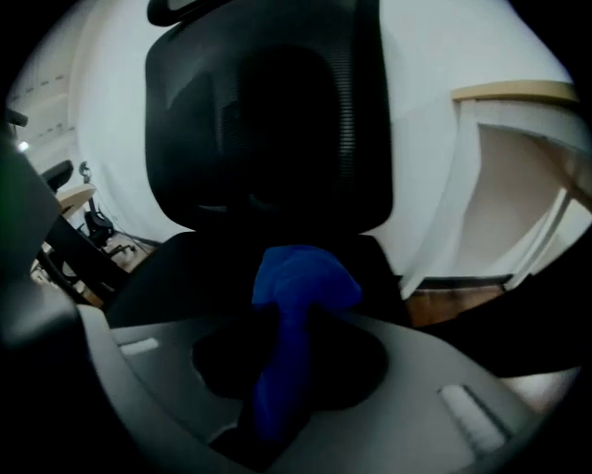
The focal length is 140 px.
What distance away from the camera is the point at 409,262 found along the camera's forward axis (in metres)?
0.374

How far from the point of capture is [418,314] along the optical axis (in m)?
0.364

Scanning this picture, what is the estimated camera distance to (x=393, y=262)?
0.394 m

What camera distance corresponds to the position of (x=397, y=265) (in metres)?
0.397

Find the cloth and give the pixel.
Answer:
(294, 304)

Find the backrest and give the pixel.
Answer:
(269,121)
